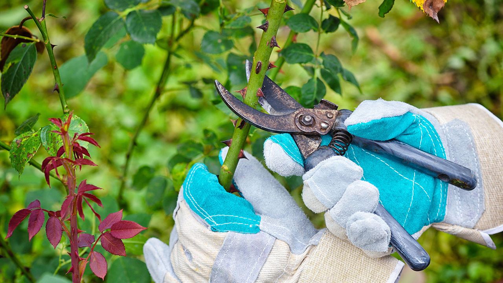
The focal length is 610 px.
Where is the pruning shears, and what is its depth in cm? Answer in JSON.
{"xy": [339, 145], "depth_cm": 44.9}
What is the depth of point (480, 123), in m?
0.496
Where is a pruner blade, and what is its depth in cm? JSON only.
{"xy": [281, 122], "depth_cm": 45.2}
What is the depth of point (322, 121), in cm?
45.4
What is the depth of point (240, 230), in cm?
45.3
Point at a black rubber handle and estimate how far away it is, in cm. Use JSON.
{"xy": [395, 228], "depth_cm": 42.6}
